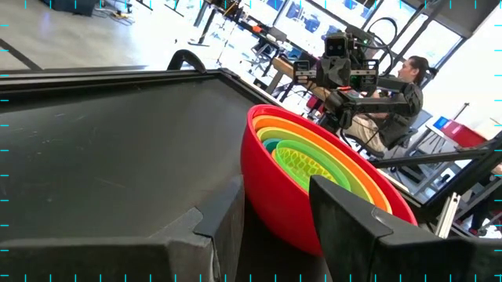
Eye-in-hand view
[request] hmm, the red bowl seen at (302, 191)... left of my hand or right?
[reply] right
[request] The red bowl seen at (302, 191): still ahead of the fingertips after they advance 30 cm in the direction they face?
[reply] no
